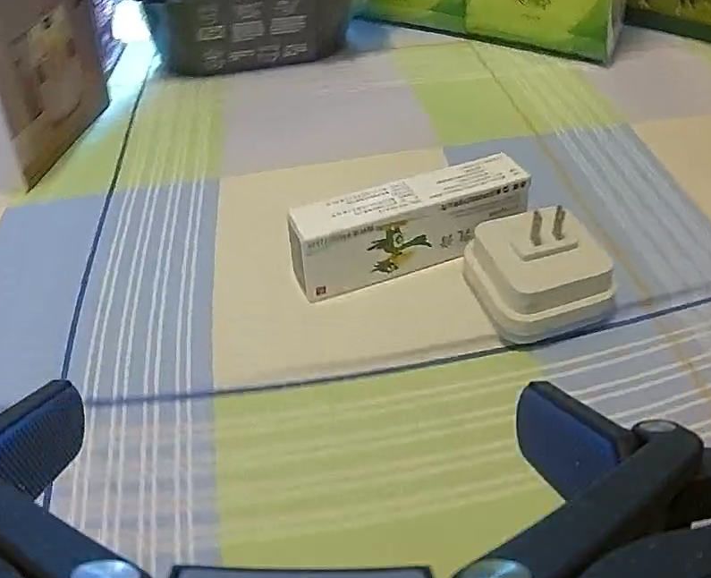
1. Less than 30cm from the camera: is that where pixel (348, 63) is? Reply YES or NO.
NO
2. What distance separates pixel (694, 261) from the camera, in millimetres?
339mm
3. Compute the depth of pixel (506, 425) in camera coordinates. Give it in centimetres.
27cm
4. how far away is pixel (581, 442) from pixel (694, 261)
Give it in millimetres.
274mm
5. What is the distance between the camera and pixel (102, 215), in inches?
15in
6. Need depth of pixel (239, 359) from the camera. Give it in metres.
0.30m
